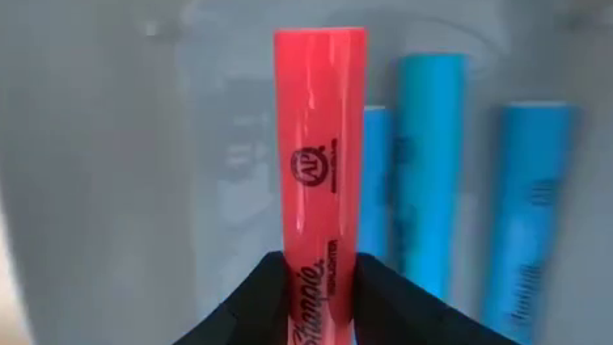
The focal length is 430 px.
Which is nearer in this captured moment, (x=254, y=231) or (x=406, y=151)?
(x=406, y=151)

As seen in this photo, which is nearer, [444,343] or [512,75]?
[444,343]

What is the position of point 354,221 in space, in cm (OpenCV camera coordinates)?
(1.1, 1.1, 9.5)

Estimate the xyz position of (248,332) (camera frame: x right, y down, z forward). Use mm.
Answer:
(-9, 25, 64)

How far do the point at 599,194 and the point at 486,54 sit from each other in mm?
63

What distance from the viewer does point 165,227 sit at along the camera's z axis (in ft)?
0.525

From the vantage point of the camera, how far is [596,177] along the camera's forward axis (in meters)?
0.148

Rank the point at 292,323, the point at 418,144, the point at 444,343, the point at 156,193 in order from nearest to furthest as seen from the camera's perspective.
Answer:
the point at 444,343 < the point at 292,323 < the point at 418,144 < the point at 156,193

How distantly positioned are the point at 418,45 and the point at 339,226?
76 millimetres

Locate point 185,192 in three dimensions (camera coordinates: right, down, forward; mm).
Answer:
(-46, 7, 157)

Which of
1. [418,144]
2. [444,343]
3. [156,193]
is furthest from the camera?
[156,193]

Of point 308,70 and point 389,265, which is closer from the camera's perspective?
point 308,70

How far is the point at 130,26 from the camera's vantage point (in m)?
0.139

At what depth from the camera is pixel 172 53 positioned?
0.474ft

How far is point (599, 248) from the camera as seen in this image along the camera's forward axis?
6.05 inches

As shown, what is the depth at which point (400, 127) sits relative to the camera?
0.434 ft

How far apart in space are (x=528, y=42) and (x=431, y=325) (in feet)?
0.350

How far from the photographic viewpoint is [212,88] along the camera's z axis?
0.147 m

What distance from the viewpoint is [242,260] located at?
0.163 m

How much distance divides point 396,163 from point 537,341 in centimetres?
9.8

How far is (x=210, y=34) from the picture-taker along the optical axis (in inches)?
5.61

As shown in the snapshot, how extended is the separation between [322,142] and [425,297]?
0.035m

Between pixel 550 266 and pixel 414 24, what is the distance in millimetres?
100
